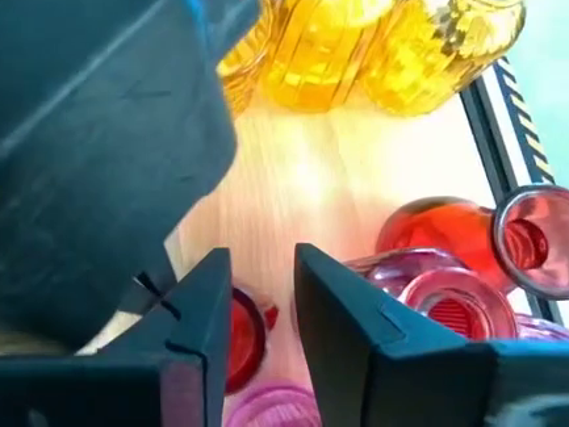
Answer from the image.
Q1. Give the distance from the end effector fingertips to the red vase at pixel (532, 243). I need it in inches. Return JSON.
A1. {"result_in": 4.7}

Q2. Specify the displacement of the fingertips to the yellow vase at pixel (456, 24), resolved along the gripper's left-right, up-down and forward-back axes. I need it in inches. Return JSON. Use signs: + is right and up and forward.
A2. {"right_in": 3.8, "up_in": 2.3, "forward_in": 4.5}

